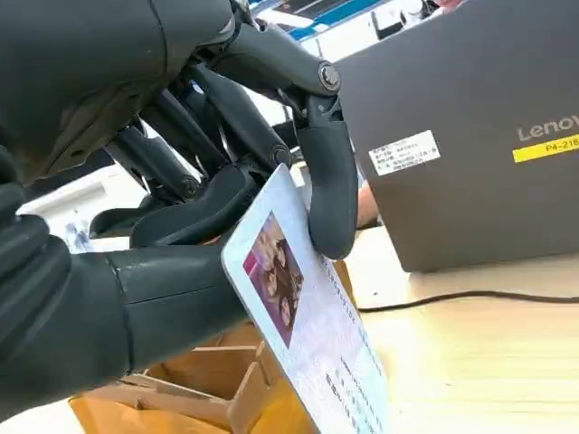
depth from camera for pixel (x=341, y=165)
13.7 cm from the camera.
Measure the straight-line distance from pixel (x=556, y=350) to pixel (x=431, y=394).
~8.9 cm
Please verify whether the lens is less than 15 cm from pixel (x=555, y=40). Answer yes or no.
No.
